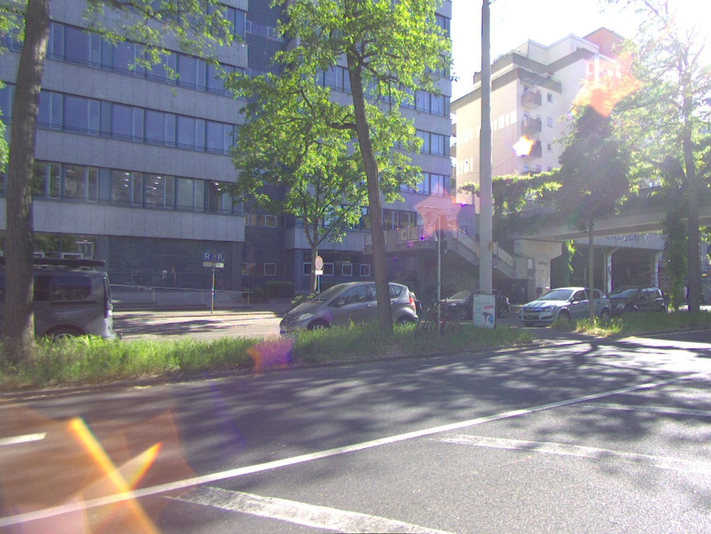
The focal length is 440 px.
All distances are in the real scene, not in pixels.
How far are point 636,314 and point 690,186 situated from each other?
557 cm

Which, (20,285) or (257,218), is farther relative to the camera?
(257,218)

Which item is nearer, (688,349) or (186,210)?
(688,349)

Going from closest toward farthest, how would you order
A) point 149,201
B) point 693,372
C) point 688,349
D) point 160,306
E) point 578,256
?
point 693,372, point 688,349, point 160,306, point 149,201, point 578,256

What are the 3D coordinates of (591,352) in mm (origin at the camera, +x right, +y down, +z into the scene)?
(5037, 1752, 9082)

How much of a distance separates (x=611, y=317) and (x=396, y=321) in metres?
10.1

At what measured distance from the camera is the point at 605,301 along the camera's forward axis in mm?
16950

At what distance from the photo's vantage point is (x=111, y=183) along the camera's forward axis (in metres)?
26.5

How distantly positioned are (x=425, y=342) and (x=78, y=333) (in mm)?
6624

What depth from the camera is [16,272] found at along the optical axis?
690 centimetres

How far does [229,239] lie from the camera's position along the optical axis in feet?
96.7

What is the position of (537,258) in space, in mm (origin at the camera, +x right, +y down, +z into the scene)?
(12875, -578, 30274)

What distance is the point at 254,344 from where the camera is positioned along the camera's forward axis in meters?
8.36

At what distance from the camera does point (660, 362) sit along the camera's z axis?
777 centimetres

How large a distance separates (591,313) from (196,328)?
14.9 metres

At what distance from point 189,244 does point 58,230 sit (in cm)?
675

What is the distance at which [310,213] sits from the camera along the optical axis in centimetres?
2196

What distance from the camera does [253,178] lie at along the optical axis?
60.1ft

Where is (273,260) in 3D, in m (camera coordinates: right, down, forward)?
(-6.70, -0.46, 36.62)

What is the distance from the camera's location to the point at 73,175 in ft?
95.3

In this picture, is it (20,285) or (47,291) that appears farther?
(47,291)

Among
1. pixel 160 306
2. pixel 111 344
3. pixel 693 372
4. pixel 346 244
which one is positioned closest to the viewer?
pixel 693 372

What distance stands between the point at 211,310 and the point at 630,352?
713 inches
